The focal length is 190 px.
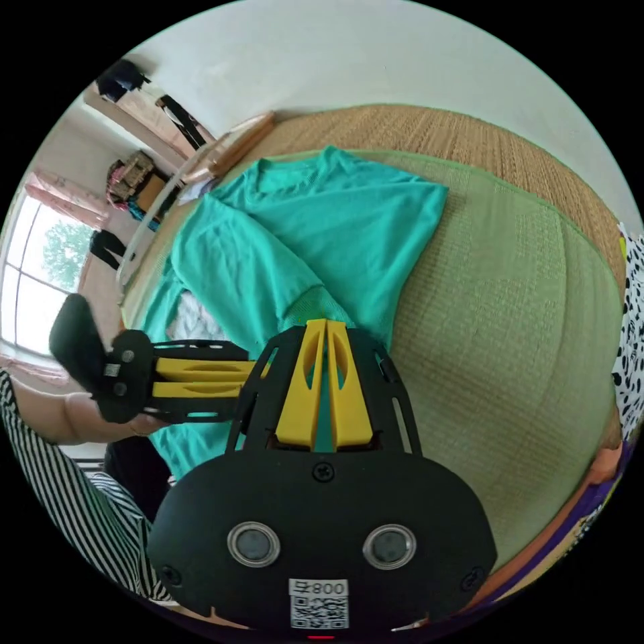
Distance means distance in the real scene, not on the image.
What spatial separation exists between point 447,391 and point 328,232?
250mm

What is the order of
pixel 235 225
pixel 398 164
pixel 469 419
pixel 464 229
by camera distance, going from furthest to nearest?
pixel 235 225 > pixel 398 164 > pixel 464 229 > pixel 469 419

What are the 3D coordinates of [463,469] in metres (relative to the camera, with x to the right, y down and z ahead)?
(0.153, 0.157, 0.136)

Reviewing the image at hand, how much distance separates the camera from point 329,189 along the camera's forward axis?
0.272 meters

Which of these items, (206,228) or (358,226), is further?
(206,228)

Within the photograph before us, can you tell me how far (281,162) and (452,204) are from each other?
1.337 ft

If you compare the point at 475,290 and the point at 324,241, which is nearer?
the point at 475,290

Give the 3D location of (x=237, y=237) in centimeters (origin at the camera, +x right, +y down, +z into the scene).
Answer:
(-16.9, -17.1, 31.9)

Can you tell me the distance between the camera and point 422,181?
0.215m

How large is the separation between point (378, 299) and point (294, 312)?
9.5 centimetres

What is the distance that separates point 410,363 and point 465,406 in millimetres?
79

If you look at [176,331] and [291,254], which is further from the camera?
[176,331]

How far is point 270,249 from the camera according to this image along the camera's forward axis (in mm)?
255

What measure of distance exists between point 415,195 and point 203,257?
42.0 cm

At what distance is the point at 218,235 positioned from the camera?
34.9 centimetres

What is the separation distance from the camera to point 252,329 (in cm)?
25.2

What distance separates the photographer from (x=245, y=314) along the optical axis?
263mm

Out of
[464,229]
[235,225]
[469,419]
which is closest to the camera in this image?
[469,419]

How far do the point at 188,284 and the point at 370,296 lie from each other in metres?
0.381

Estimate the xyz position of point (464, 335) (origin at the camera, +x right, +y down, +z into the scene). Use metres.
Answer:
(0.153, 0.010, 0.173)

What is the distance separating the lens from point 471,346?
168 mm

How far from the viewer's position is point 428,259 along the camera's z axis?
203 millimetres

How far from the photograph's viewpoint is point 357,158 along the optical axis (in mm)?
257
